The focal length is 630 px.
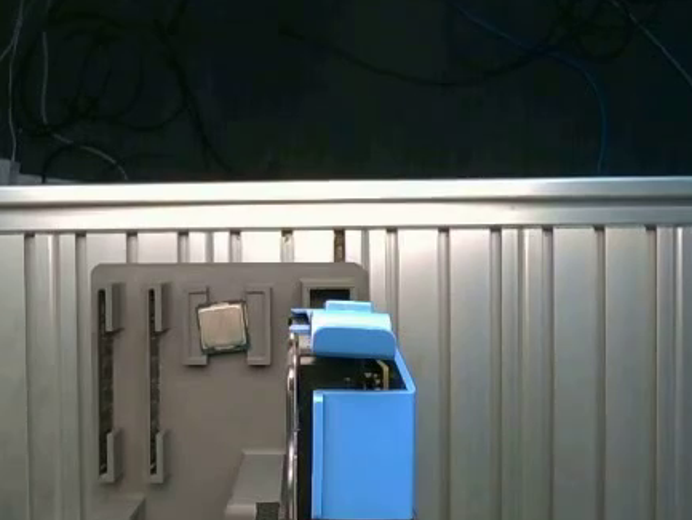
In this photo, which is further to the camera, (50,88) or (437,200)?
(50,88)

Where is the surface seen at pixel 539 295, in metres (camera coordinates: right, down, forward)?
(0.147, 0.027, 0.492)

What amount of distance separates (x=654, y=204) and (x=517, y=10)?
3.252 feet

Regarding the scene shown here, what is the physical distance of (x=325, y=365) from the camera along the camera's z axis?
5.03 inches

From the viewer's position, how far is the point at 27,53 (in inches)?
49.98

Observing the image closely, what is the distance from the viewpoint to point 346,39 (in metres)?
1.323

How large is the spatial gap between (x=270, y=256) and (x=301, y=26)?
96.5cm

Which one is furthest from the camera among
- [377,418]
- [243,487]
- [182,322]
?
[182,322]

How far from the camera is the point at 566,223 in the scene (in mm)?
494

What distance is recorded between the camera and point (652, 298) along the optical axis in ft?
1.630

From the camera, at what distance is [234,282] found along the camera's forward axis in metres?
0.466

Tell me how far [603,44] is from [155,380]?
1265 mm

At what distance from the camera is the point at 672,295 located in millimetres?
498

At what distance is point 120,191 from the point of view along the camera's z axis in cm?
47.2

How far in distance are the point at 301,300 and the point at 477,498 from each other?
20.3 centimetres

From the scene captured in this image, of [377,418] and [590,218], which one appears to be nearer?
[377,418]

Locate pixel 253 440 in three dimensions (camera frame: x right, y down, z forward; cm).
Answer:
(-7.0, 13.6, 46.7)
